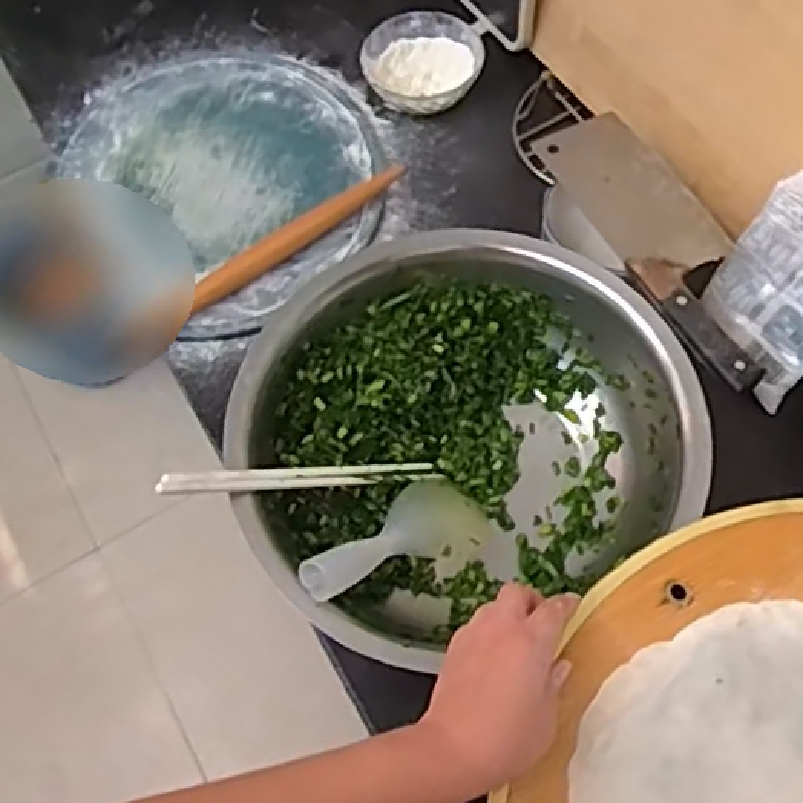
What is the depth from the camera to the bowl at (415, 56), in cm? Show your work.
Opposite edges: (359, 61), (485, 61)
Physical size across the line of sight ≈ 13.1 cm
Size in pixels = 485 - 359 = 126 px
Focal length ≈ 860 px
Depth = focal length · physical size / size in pixels = 860 · 13.1 / 126 = 89.4 cm
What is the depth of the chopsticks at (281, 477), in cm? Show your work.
Opposite edges: (156, 485), (440, 472)
Physical size across the line of sight ≈ 21.2 cm
Size in pixels = √((440 - 156)² + (485 - 472)²) = 284 px
Depth = focal length · physical size / size in pixels = 860 · 21.2 / 284 = 64.2 cm
